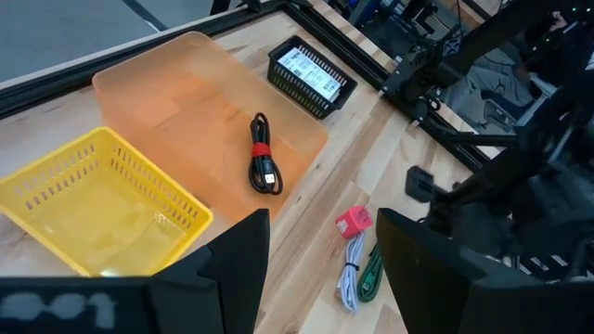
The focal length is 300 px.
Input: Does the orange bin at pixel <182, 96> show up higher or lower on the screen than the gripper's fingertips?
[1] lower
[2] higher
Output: 2
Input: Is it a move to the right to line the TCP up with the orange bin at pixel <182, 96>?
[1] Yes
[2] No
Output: 2
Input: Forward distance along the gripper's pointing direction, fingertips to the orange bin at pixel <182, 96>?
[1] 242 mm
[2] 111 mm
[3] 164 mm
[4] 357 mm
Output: 4
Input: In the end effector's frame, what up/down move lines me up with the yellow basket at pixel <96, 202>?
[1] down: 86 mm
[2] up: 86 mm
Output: 1
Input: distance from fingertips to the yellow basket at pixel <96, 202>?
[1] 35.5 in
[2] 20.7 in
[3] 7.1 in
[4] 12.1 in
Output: 4
